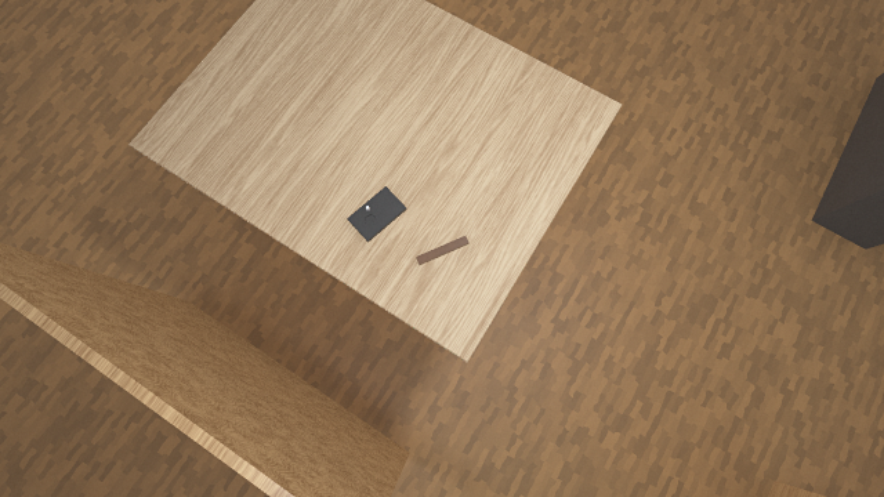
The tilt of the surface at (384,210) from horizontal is 0°.
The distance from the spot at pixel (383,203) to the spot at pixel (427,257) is 16.9 centimeters.
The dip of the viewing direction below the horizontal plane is 75°.
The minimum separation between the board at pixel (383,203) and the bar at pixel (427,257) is 10.4 centimeters.
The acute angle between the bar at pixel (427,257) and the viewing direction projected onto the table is 66°.
